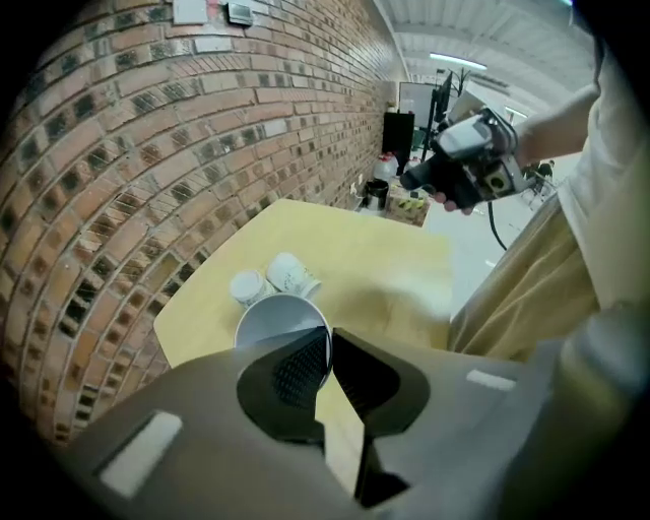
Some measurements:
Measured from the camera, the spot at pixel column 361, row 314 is 0.26 metres away.
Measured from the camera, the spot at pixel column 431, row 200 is 1.82 metres away.
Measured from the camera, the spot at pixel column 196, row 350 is 0.22 metres away.
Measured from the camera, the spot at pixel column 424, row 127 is 2.04 metres away.
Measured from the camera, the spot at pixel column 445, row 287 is 0.27 metres away.
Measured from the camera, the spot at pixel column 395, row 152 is 1.86 metres away.
